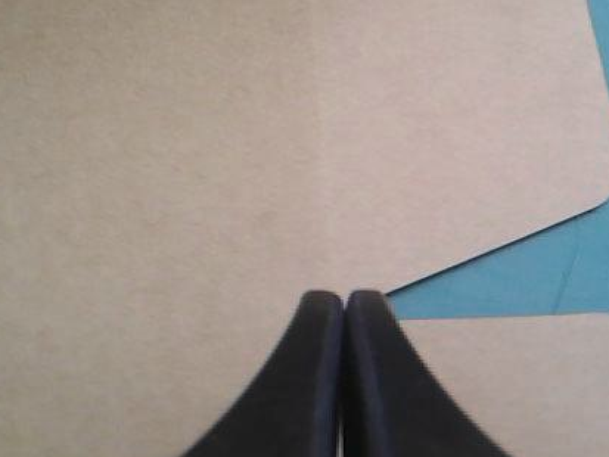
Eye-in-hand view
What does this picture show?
It shows a dark two-fingered gripper over flat brown, cardboard-like material, with a blue surface visible at the right.
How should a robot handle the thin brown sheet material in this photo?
Grip it gently by an exposed edge so that it doesn't crease or bend.
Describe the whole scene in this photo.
Flat, plain brown material that looks like cardboard or heavy paper fills most of the view. A blue surface shows through a wedge-shaped gap on the right and along the upper right edge. Two dark gripper fingers, close together, reach in from the bottom.
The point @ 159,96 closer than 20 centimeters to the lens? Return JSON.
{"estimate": false}
